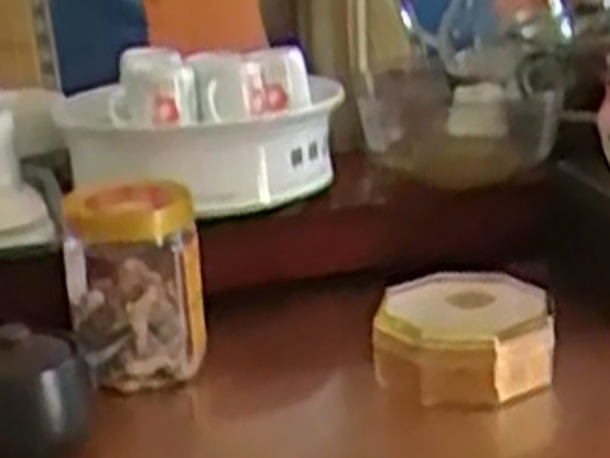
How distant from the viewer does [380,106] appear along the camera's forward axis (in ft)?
3.780

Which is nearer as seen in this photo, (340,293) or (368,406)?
(368,406)

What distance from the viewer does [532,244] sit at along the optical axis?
3.565 feet

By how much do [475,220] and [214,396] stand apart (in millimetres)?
273

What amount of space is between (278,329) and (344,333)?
0.243 feet

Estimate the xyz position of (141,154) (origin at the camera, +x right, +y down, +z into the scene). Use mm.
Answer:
(-121, -55, 1011)

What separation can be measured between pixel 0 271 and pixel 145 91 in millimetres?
170

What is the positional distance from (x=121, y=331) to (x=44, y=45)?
150.6cm

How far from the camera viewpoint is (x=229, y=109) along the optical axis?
1136mm

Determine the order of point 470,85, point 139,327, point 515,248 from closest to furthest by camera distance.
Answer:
1. point 139,327
2. point 515,248
3. point 470,85

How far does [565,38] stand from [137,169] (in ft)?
1.648

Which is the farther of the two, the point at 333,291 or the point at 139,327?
the point at 333,291

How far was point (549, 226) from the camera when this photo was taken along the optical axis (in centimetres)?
107.6

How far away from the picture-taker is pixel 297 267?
105.7 centimetres

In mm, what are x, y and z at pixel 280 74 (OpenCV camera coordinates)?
(-20, -128, 1123)

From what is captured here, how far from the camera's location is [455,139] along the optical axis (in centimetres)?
122.6

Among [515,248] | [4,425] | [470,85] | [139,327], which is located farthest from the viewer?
[470,85]

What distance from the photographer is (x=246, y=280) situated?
102.3 centimetres

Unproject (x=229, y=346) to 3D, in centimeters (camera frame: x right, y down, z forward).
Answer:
(-5.5, 8.6, 99.4)

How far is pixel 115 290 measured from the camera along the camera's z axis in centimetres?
93.7

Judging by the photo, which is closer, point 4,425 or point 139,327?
point 4,425

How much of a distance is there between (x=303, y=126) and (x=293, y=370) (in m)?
0.199

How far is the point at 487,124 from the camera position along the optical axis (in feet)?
4.184
